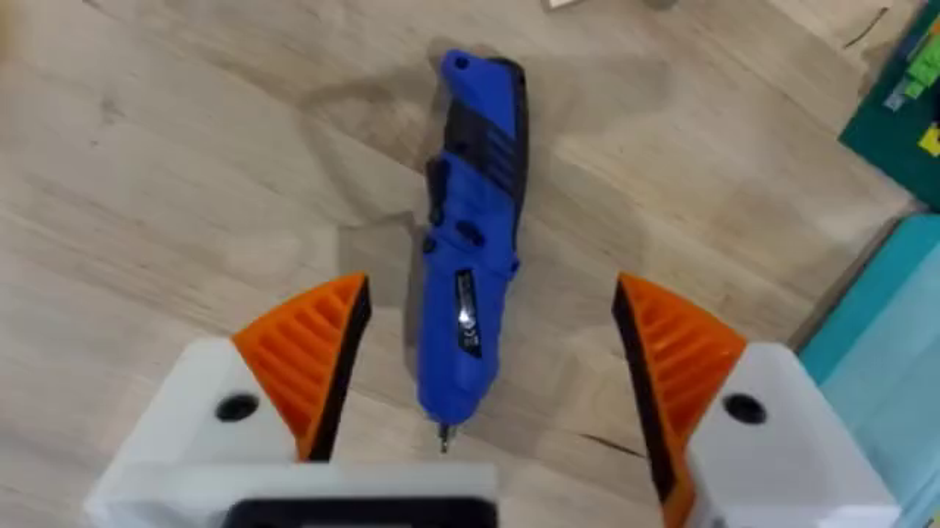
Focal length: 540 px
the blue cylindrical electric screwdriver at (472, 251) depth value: 27.8cm
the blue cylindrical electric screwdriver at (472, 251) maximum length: 19.7cm
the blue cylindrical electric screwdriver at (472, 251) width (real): 4.9cm
